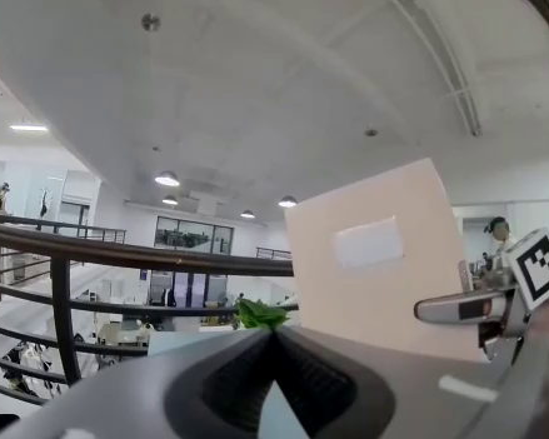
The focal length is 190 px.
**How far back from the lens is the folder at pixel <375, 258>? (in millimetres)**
226 millimetres

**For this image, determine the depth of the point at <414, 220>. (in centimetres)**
21.1 centimetres

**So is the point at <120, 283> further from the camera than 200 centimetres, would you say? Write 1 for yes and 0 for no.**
1

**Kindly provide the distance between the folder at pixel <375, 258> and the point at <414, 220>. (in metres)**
0.070 metres

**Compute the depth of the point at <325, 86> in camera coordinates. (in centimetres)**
250.8 centimetres

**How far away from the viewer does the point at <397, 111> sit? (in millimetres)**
2639 millimetres

